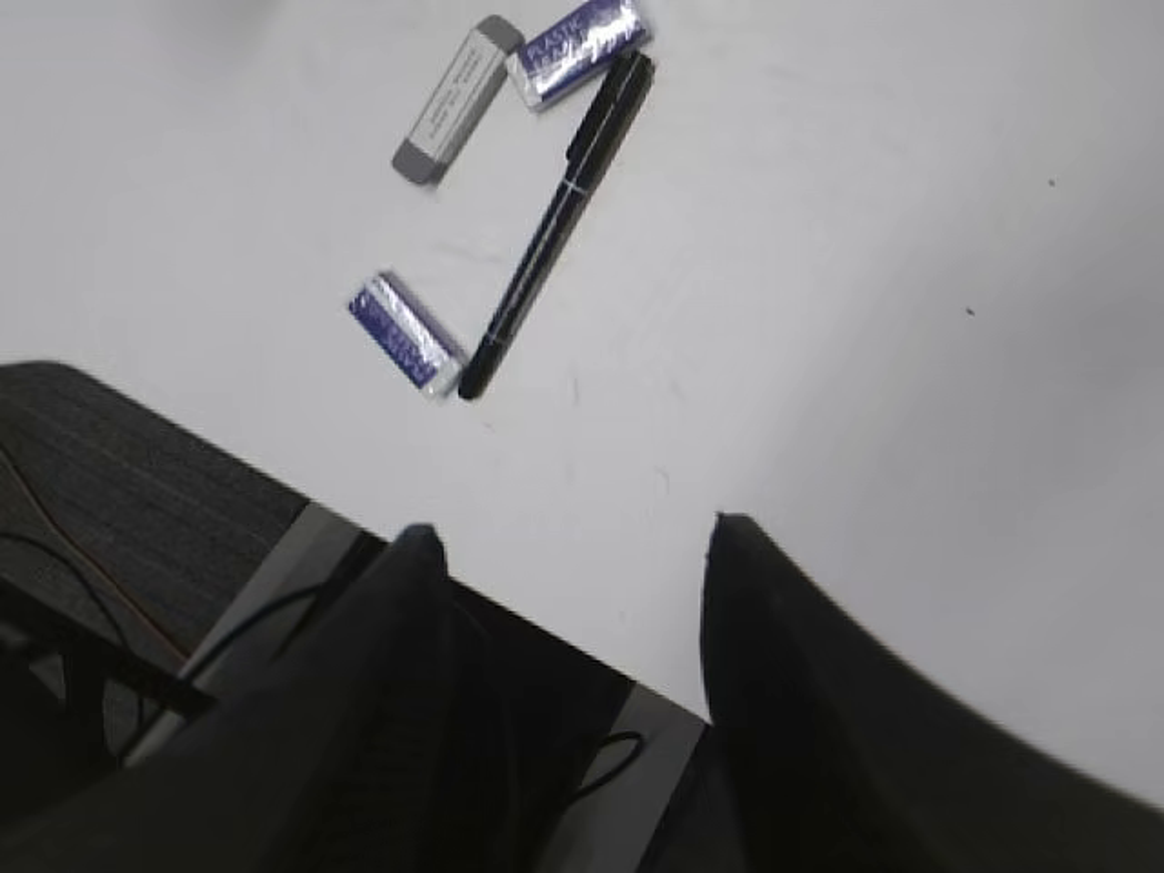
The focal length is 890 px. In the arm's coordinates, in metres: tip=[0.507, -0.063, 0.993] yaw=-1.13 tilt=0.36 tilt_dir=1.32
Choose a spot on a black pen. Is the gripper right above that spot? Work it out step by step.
Black pen: at (624, 90)
Where the gripper would land: (727, 361)
Error right in the image ~ -0.037 m
Error up in the image ~ 0.093 m
Image right, in the arm's axes = (cos(yaw), sin(yaw)) = (cos(-1.13), sin(-1.13)) = (0.427, -0.904)
Image up, in the arm's axes = (-sin(yaw), cos(yaw)) = (0.904, 0.427)
Move = error right * image right + error up * image up = -0.037 * (0.427, -0.904) + 0.093 * (0.904, 0.427) = (0.068, 0.073) m
Target = tip + move = (0.507, -0.063) + (0.068, 0.073) = (0.575, 0.010) m
Length of the move = sqrt(0.068**2 + 0.073**2) = 0.100 m
Lined up (within 0.02 m)? 0.100 >= 0.02, so no
